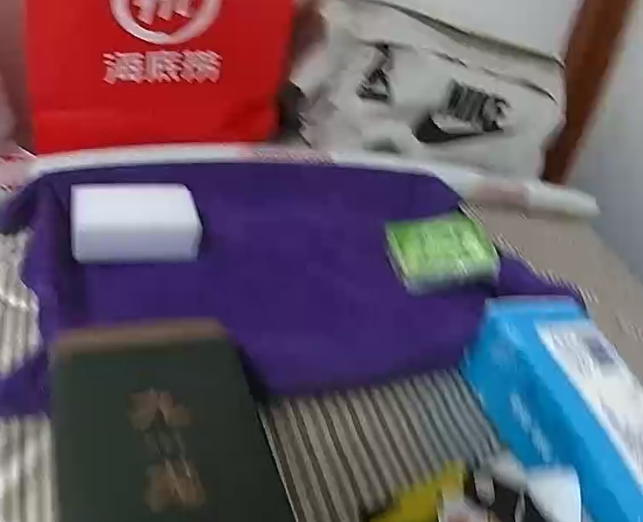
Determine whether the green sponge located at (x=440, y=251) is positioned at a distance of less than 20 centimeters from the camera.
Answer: nope
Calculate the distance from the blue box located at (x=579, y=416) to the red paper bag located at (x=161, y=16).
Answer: ~41.4 centimeters
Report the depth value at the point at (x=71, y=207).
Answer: ~33.4 centimeters
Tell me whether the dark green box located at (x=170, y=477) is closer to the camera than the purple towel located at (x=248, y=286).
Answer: yep
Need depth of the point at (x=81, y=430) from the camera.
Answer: ~16.3 centimeters
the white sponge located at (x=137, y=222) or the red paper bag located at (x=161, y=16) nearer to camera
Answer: the white sponge
